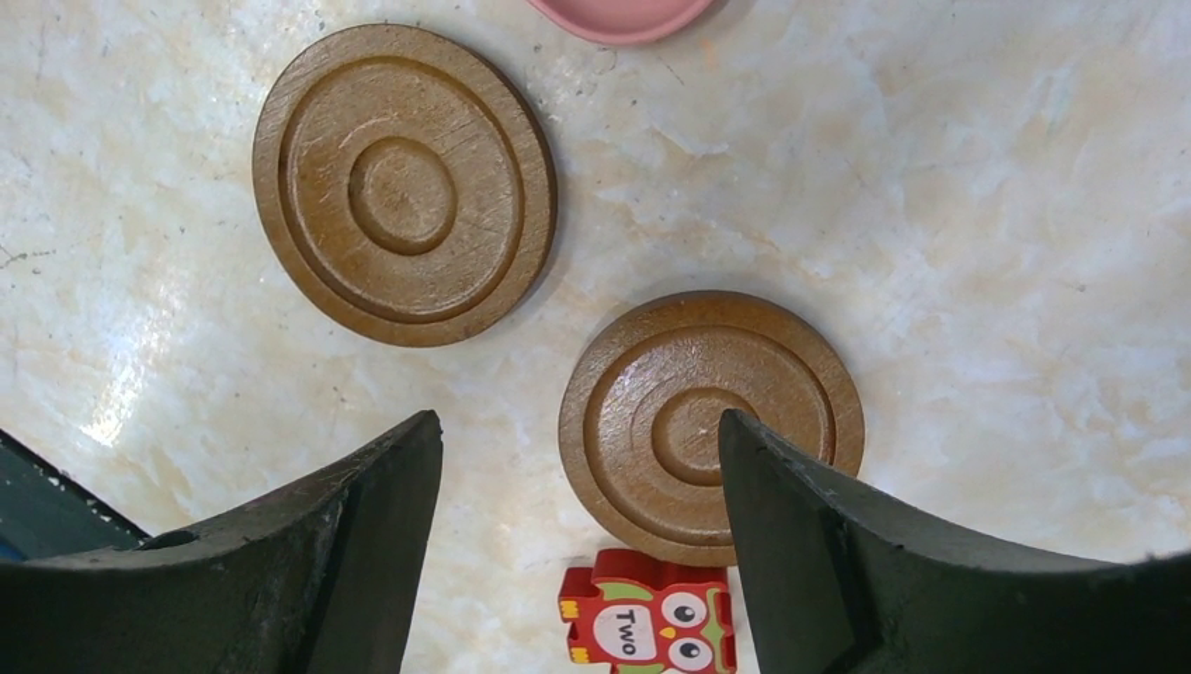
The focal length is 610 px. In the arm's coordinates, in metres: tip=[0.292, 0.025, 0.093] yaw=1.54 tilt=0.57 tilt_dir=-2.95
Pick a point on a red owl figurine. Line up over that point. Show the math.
Red owl figurine: pixel (642, 607)
Where the gripper would land: (611, 338)
Gap right in the picture ≈ 0.015 m
Gap up in the picture ≈ -0.113 m
Picture right, in the arm's axes = (cos(yaw), sin(yaw)) = (cos(1.54), sin(1.54)) = (0.031, 1.000)
Picture up, in the arm's axes = (-sin(yaw), cos(yaw)) = (-1.000, 0.031)
Move = gap right × picture right + gap up × picture up = 0.015 × (0.031, 1.000) + (-0.113) × (-1.000, 0.031) = (0.113, 0.011) m
New position = tip + move = (0.292, 0.025) + (0.113, 0.011) = (0.405, 0.036) m
Distance to move = √(0.113² + 0.011²) = 0.114 m
Lined up to begin with (within 0.02 m)? 0.114 ≥ 0.02, so no
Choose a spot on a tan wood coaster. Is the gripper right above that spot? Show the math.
Tan wood coaster: pixel (403, 169)
Where the gripper would land: (611, 338)
Gap right in the picture ≈ -0.074 m
Gap up in the picture ≈ 0.057 m
Picture right, in the arm's axes = (cos(yaw), sin(yaw)) = (cos(1.54), sin(1.54)) = (0.031, 1.000)
Picture up, in the arm's axes = (-sin(yaw), cos(yaw)) = (-1.000, 0.031)
Move = gap right × picture right + gap up × picture up = -0.074 × (0.031, 1.000) + 0.057 × (-1.000, 0.031) = (-0.059, -0.072) m
New position = tip + move = (0.292, 0.025) + (-0.059, -0.072) = (0.233, -0.047) m
Distance to move = √((-0.059)² + (-0.072)²) = 0.093 m
Lined up (within 0.02 m)? 0.093 ≥ 0.02, so no
